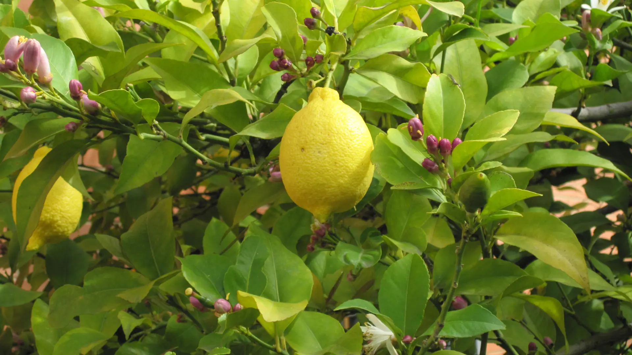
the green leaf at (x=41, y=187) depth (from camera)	58.7 cm.
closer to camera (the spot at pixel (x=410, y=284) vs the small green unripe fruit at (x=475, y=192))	The small green unripe fruit at (x=475, y=192).
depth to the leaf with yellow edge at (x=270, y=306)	50.7 cm.
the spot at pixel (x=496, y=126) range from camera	50.8 cm.
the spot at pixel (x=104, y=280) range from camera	63.9 cm.
